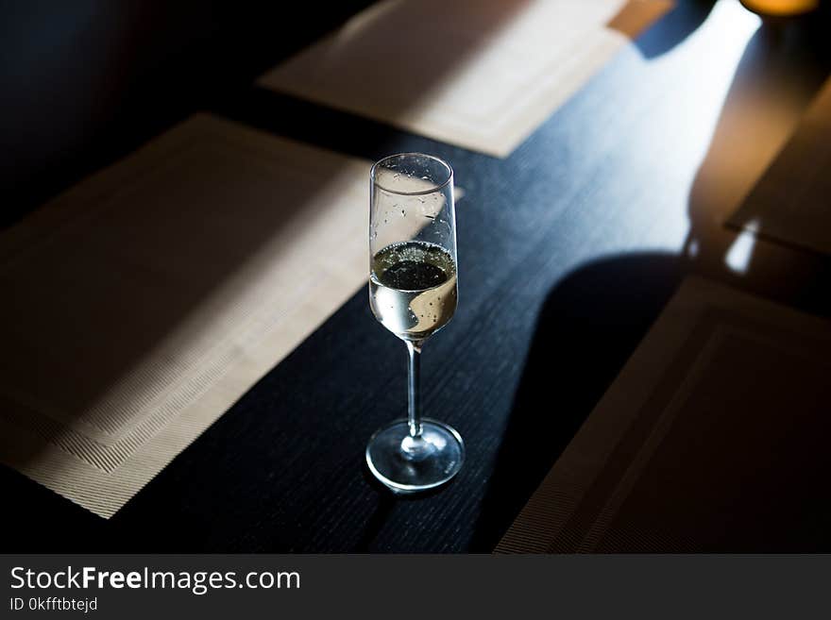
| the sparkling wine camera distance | 0.817m |
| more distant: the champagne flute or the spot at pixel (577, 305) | the spot at pixel (577, 305) |
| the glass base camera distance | 0.908m |
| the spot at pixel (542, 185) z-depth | 1.201m |
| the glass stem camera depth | 0.896m |
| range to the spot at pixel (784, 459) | 0.902m |
